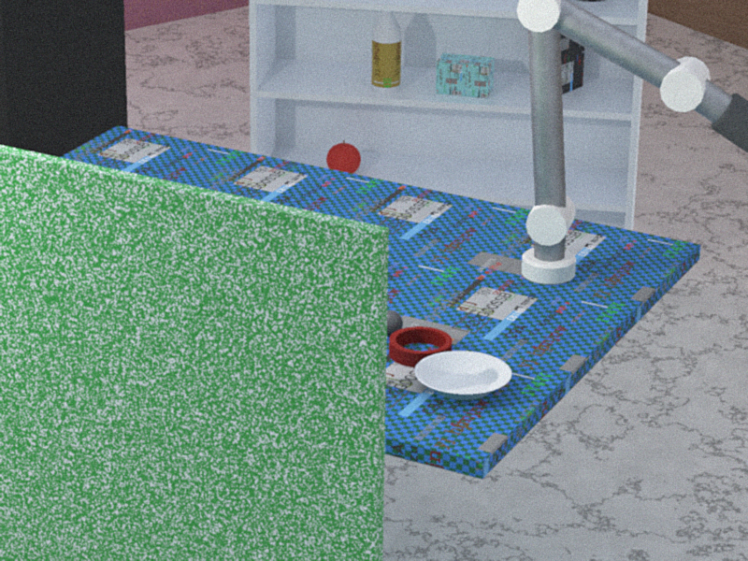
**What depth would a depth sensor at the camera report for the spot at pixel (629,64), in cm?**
356 centimeters.

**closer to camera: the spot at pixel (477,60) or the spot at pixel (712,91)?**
Closer: the spot at pixel (712,91)

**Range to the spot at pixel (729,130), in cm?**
About 355 centimeters from the camera.

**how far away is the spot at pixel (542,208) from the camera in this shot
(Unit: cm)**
I'd estimate 369 centimeters.

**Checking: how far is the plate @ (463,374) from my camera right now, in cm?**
The plate @ (463,374) sits about 343 centimeters away.

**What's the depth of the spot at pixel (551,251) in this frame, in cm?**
Roughly 373 centimeters.

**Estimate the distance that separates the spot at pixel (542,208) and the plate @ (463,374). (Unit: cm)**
Around 39 centimeters, point to point.

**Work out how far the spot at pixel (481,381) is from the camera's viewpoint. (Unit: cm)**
341 centimeters or so.

